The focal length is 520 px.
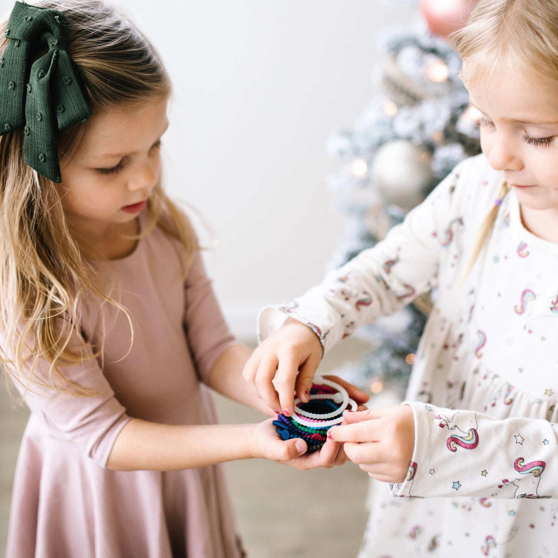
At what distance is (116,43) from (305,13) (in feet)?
4.90

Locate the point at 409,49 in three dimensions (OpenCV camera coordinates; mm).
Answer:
(312, -551, 1257)

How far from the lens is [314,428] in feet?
2.34

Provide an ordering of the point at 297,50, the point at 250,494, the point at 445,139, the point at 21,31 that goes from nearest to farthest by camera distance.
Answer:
the point at 21,31, the point at 445,139, the point at 250,494, the point at 297,50

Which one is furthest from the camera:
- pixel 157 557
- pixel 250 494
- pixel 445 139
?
pixel 250 494

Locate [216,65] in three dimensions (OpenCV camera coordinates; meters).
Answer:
(-0.25, -0.84, 2.07)

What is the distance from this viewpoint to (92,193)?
0.76 m

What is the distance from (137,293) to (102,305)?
84 mm

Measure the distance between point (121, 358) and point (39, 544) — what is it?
343mm

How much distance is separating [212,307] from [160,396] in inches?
7.2

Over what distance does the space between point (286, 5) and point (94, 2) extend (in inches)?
55.9

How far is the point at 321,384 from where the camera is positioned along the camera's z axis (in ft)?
2.64

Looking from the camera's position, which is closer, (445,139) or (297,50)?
(445,139)

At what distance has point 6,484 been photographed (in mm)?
1610

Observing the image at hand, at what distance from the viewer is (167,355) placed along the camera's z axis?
91cm

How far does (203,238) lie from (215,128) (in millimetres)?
520

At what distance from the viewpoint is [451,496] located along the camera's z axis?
2.16 ft

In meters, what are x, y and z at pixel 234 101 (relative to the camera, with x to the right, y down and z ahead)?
(-0.18, -0.72, 2.13)

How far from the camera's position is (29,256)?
73cm

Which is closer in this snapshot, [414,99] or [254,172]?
[414,99]

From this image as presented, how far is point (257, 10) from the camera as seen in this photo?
2.00 meters

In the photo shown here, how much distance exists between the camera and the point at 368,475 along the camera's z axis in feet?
5.57

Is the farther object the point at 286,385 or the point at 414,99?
the point at 414,99
